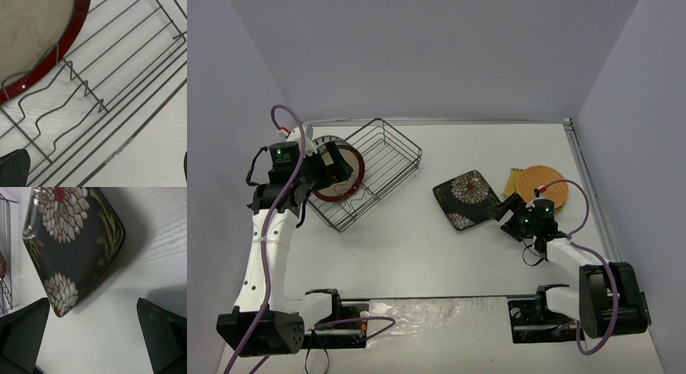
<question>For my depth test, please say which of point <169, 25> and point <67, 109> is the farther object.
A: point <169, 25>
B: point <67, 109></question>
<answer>A: point <169, 25></answer>
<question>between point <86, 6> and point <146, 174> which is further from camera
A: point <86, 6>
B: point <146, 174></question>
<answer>B: point <146, 174></answer>
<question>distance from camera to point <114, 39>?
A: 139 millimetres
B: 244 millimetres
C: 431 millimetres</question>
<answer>C: 431 millimetres</answer>
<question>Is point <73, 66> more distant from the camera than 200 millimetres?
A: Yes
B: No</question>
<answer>A: Yes</answer>
